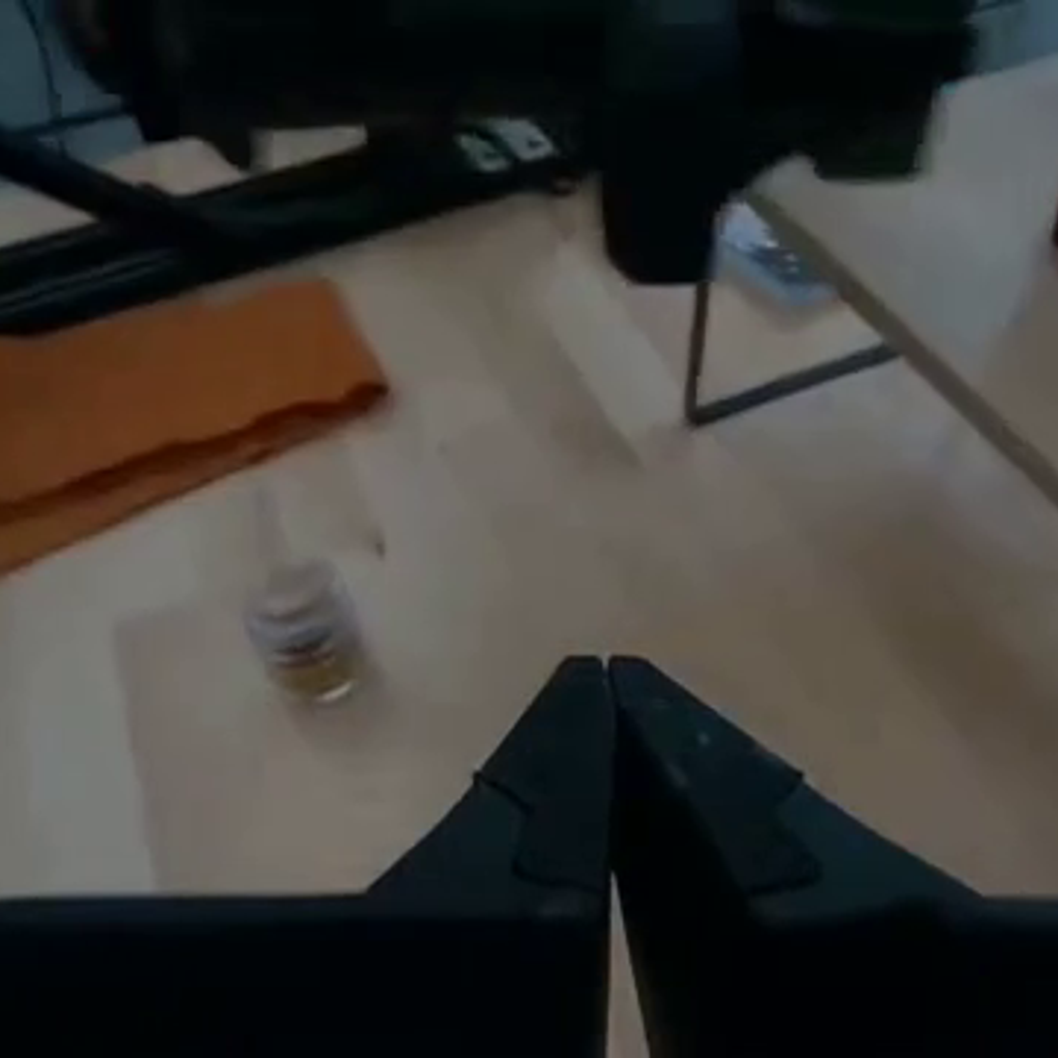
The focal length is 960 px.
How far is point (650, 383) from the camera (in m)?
0.505
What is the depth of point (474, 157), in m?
0.616
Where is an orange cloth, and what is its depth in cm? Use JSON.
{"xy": [86, 421], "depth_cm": 49.2}
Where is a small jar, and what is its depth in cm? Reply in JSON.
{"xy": [304, 630], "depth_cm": 36.1}
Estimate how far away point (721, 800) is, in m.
0.070
